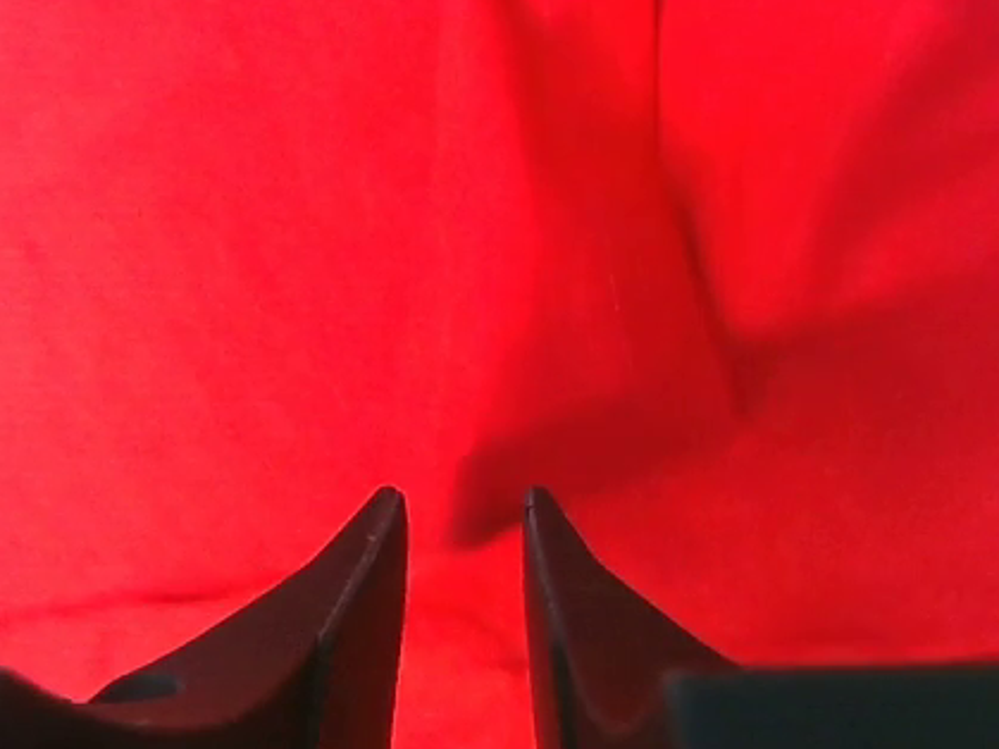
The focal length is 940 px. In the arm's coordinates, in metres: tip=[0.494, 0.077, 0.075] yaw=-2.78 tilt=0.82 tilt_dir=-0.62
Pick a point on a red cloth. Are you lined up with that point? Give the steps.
Red cloth: pixel (759, 177)
Going straight down, the gripper lands at: (598, 432)
Offset right in the picture ≈ 0.030 m
Offset up in the picture ≈ 0.051 m
Picture right, in the arm's axes = (cos(yaw), sin(yaw)) = (cos(-2.78), sin(-2.78)) = (-0.935, -0.354)
Picture up, in the arm's axes = (-sin(yaw), cos(yaw)) = (0.354, -0.935)
Move = offset right × picture right + offset up × picture up = 0.030 × (-0.935, -0.354) + 0.051 × (0.354, -0.935) = (-0.010, -0.058) m
Target = tip + move = (0.494, 0.077) + (-0.010, -0.058) = (0.484, 0.019) m
Length of the move = √((-0.010)² + (-0.058)²) = 0.059 m
Lined up (within 0.02 m)? 0.059 ≥ 0.02, so no
